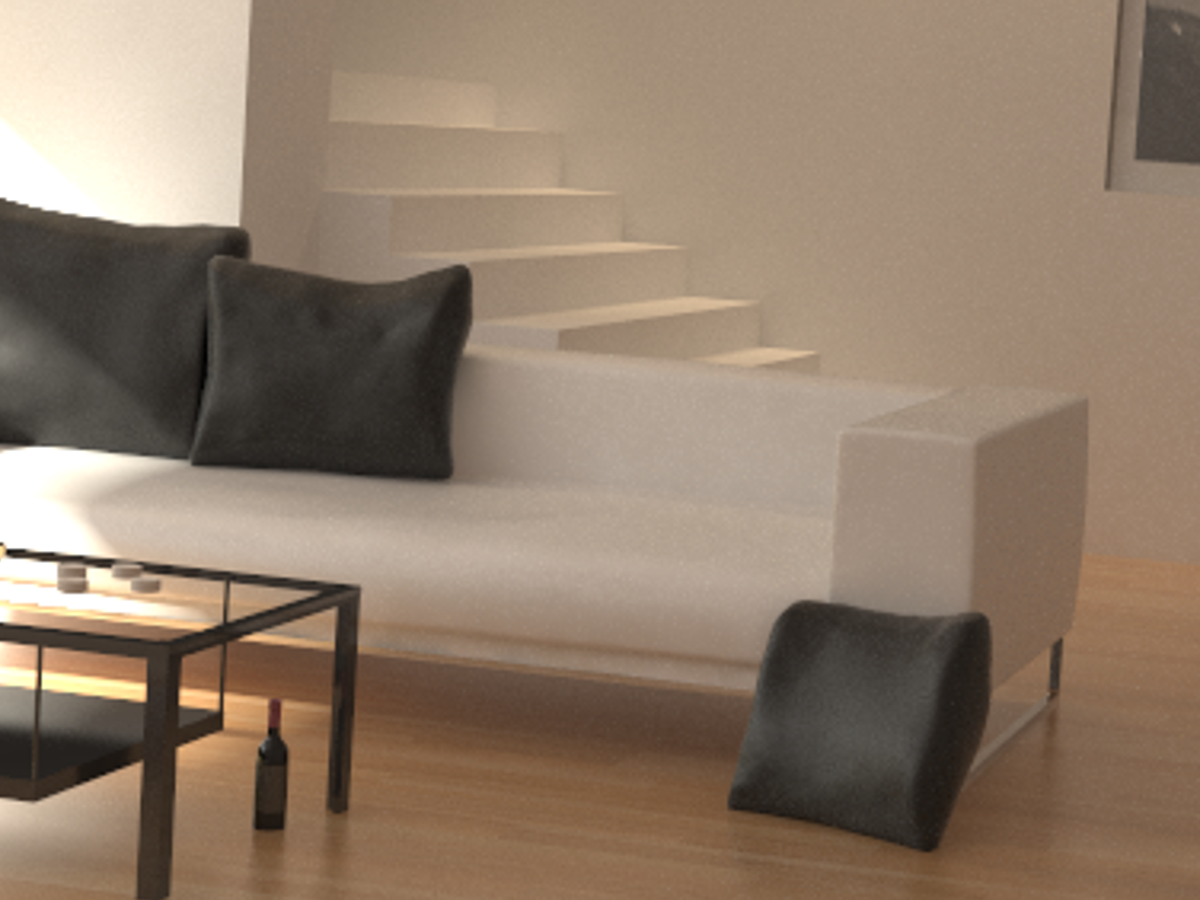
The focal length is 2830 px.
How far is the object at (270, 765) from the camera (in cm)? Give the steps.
Opposite edges: (274, 700), (270, 832)
Real span ≈ 23.9 cm
Span in the image = √((274 - 270)² + (832 - 700)²) = 132 px
Distance = focal length × real span / span in the image = 2830 × 23.9 / 132 = 512.4 cm
